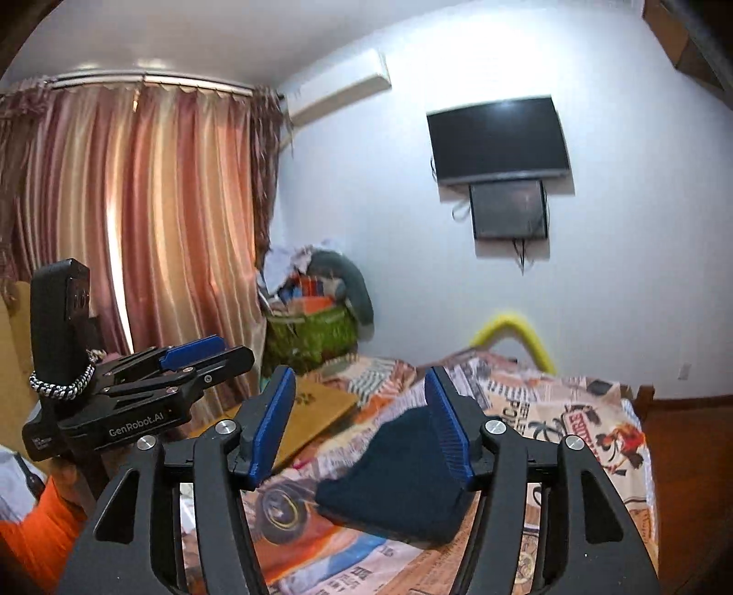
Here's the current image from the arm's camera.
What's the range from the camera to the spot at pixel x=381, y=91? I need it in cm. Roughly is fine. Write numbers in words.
One hundred forty-nine centimetres.
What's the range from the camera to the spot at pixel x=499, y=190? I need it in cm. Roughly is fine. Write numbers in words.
One hundred twenty-two centimetres.
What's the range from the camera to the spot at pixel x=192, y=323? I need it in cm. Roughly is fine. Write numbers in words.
One hundred fifty centimetres.
